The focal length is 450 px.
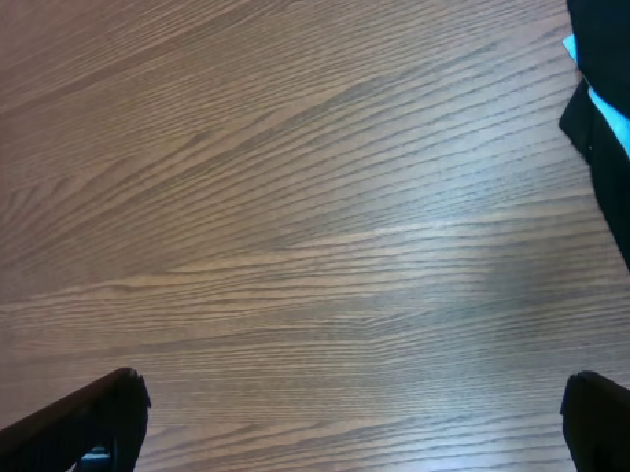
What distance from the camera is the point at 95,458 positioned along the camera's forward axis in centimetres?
8.5

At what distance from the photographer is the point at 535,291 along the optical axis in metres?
0.321

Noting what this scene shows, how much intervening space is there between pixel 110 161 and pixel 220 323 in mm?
203

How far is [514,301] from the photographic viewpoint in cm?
32.8

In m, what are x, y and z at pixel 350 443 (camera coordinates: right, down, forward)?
(0.033, 0.187, 0.399)

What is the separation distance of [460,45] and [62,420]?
13.35 inches

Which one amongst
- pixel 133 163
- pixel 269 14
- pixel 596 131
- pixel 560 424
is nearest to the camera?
pixel 596 131

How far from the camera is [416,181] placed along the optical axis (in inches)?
13.75

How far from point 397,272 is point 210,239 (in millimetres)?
183

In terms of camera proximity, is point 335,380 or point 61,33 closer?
point 335,380

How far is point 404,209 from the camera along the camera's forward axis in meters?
0.356

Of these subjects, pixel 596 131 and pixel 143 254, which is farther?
pixel 143 254

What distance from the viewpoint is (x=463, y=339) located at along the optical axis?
13.69 inches

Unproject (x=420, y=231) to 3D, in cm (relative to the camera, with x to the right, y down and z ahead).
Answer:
(8.5, -0.4, 35.2)

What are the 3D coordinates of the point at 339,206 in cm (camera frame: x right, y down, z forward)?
(2.2, -2.5, 37.8)

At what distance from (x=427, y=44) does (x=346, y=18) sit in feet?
0.235

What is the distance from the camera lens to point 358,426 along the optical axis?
39.3 centimetres

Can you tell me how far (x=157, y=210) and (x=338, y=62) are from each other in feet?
0.757

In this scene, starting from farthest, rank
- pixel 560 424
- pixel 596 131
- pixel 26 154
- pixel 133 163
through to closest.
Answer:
pixel 26 154, pixel 133 163, pixel 560 424, pixel 596 131

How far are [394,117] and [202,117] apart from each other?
0.184m

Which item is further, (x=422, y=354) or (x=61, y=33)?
(x=61, y=33)

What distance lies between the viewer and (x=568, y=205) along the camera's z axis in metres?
0.305

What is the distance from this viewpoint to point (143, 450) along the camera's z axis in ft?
1.651
